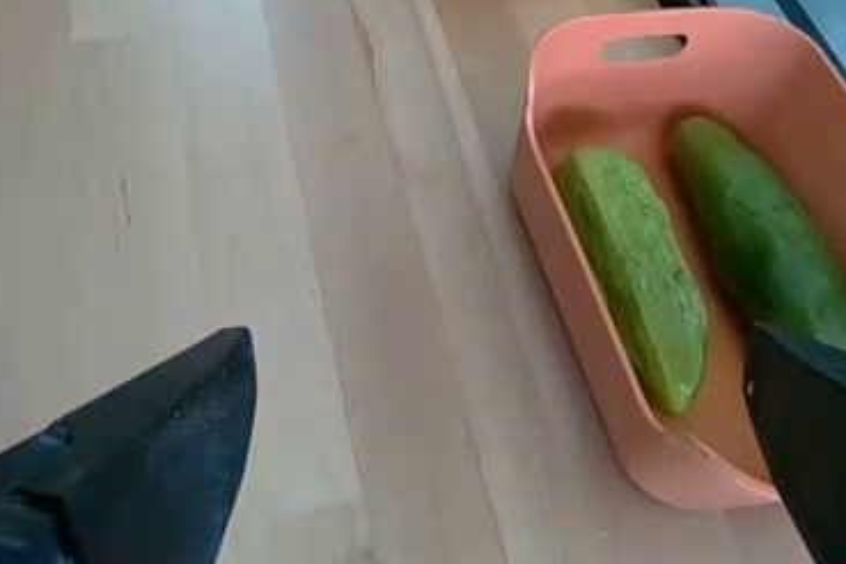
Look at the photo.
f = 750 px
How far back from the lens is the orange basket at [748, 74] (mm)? 359 millimeters
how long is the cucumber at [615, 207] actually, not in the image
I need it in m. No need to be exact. 0.11 meters
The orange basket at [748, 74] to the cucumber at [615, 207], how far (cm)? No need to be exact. 11 centimeters
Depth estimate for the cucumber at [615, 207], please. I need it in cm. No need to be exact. 31 centimeters
